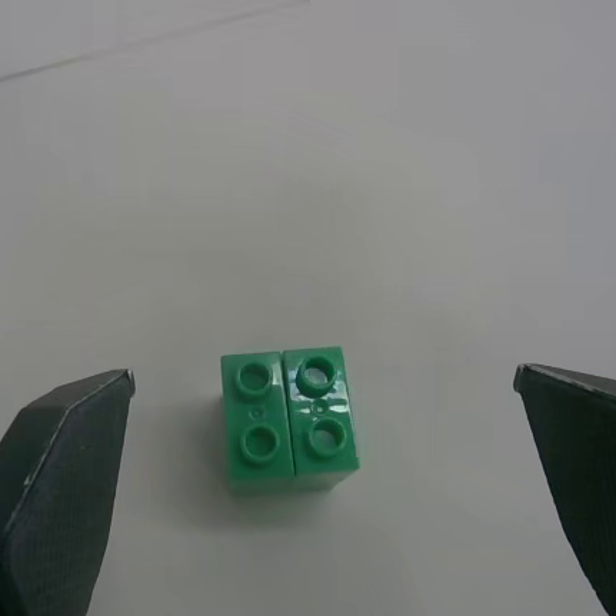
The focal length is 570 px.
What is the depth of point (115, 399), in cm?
9.2
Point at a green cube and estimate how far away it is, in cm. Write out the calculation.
Pixel: (259, 449)
Endpoints: (226, 425), (287, 421)
Size in the image = √((287 - 226)² + (425 - 421)²) = 61 px
Actual size ≈ 1.6 cm
Depth = focal length × actual size / size in the image = 570 × 1.6 / 61 = 15.0 cm
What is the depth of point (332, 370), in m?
0.151
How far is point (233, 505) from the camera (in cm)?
16.1
